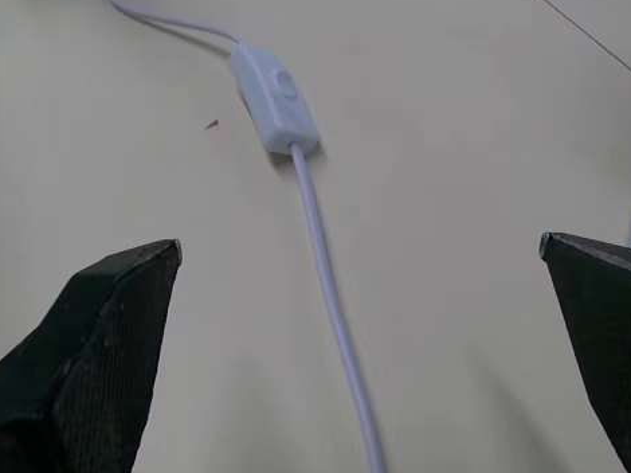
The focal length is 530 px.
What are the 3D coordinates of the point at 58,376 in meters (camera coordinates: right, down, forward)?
(-0.029, 0.016, 0.060)

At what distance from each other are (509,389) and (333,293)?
6.6 cm

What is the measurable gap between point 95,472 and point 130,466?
0.01m

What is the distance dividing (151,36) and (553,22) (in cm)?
23.7

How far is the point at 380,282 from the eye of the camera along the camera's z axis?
197 millimetres

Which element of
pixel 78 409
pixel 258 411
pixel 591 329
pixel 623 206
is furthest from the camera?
pixel 623 206

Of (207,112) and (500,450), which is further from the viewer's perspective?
(207,112)

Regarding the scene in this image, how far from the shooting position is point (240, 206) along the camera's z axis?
21.0cm

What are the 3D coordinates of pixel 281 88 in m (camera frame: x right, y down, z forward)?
(-0.015, -0.063, 0.223)

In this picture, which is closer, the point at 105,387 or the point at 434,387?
the point at 105,387

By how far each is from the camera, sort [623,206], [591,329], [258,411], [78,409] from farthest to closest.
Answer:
[623,206]
[258,411]
[591,329]
[78,409]

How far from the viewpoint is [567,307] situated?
0.314 feet

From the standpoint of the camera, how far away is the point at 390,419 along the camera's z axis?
0.17 meters

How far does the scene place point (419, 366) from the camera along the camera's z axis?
18.0 centimetres

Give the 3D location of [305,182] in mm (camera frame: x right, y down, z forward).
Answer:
(-4, -22, 216)

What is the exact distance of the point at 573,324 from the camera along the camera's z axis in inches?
3.68

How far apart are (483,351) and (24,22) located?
26.8cm

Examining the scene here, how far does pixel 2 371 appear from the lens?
6.3 centimetres

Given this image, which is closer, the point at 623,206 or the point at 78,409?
the point at 78,409

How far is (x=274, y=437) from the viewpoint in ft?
0.53

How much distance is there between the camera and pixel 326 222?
212 mm

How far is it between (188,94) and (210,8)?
70mm

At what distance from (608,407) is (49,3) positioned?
1.009 feet
